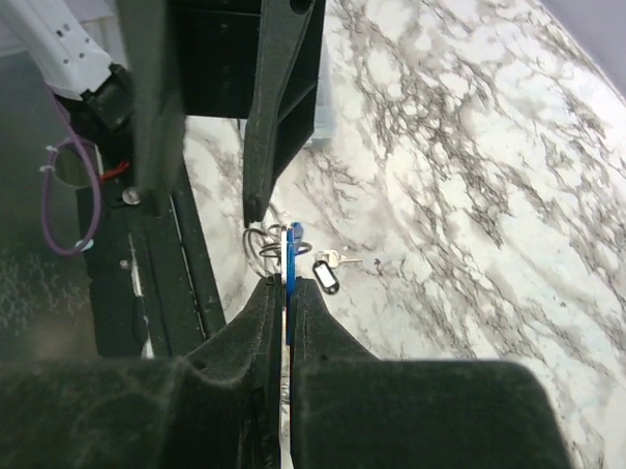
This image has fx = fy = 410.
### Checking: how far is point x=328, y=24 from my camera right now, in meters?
0.720

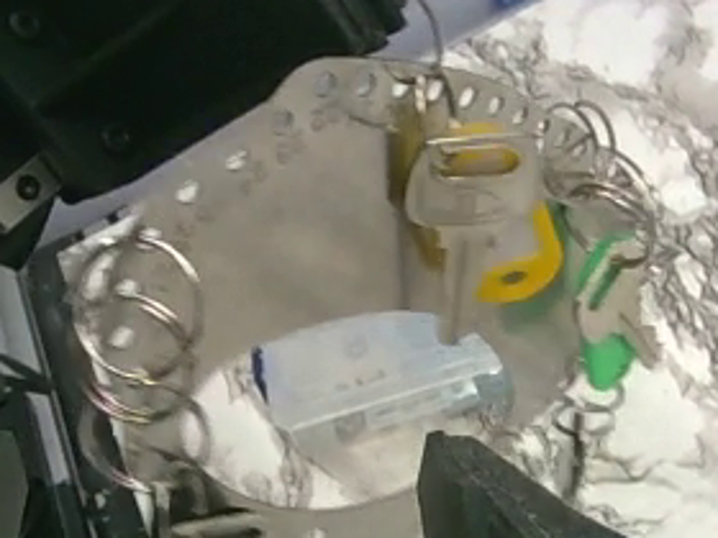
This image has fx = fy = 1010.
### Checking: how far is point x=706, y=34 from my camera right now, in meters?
0.695

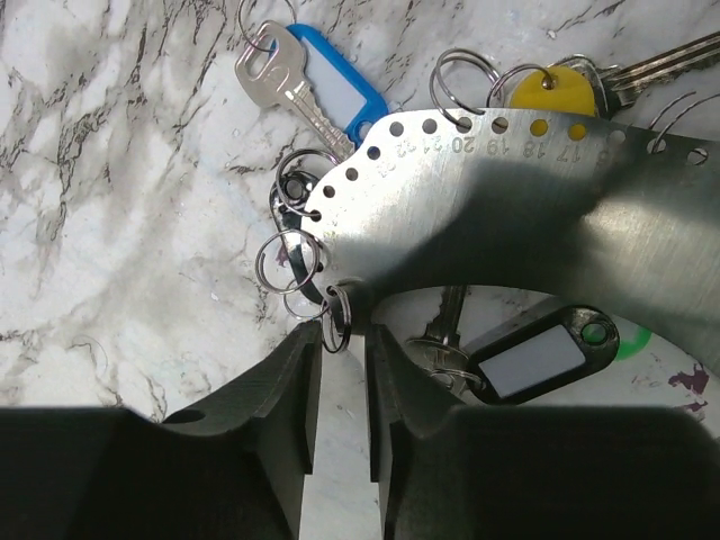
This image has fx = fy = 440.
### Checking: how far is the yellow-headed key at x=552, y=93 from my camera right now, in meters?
0.118

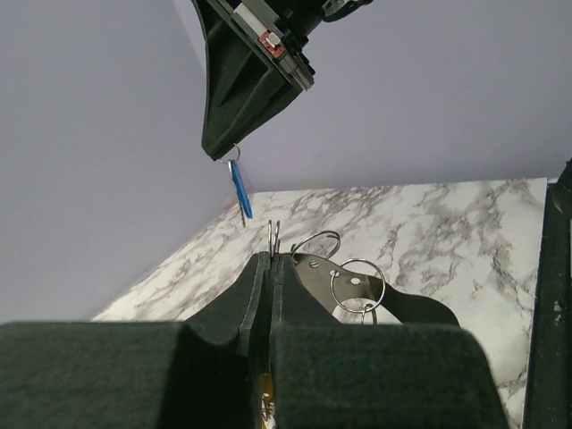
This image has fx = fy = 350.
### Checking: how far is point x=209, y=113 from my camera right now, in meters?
0.263

